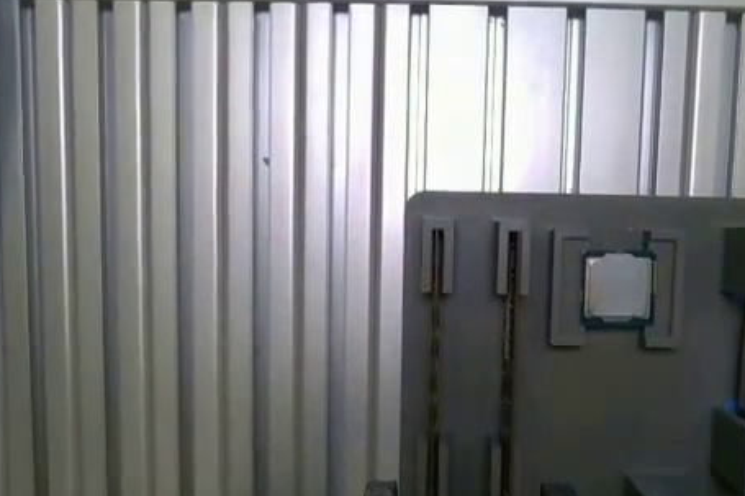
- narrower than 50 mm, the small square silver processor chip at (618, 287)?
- yes
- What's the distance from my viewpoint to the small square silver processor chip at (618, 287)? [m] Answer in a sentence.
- The small square silver processor chip at (618, 287) sits 0.313 m from the camera.
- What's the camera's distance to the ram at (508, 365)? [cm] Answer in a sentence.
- The z-distance from the camera to the ram at (508, 365) is 32.6 cm.
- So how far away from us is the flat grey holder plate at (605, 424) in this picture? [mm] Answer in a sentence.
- The depth of the flat grey holder plate at (605, 424) is 331 mm.
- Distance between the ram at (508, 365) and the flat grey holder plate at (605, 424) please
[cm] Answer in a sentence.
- Measured in 3D, the distance from the ram at (508, 365) to the flat grey holder plate at (605, 424) is 5.9 cm.
